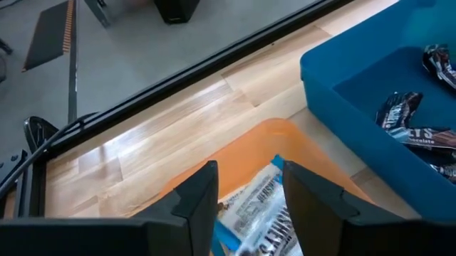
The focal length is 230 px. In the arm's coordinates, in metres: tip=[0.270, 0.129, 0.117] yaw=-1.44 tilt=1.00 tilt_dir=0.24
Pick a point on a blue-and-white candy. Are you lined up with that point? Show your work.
Blue-and-white candy: pixel (258, 214)
Going straight down, the gripper lands at: (264, 223)
Offset right in the picture ≈ -0.005 m
Offset up in the picture ≈ 0.008 m
Picture right, in the arm's axes = (cos(yaw), sin(yaw)) = (cos(-1.44), sin(-1.44)) = (0.130, -0.991)
Picture up, in the arm's axes = (-sin(yaw), cos(yaw)) = (0.991, 0.130)
Move = offset right × picture right + offset up × picture up = -0.005 × (0.130, -0.991) + 0.008 × (0.991, 0.130) = (0.007, 0.006) m
New position = tip + move = (0.270, 0.129) + (0.007, 0.006) = (0.277, 0.135) m
Distance to move = √(0.007² + 0.006²) = 0.009 m
Lined up (within 0.02 m)? 0.009 < 0.02, so yes
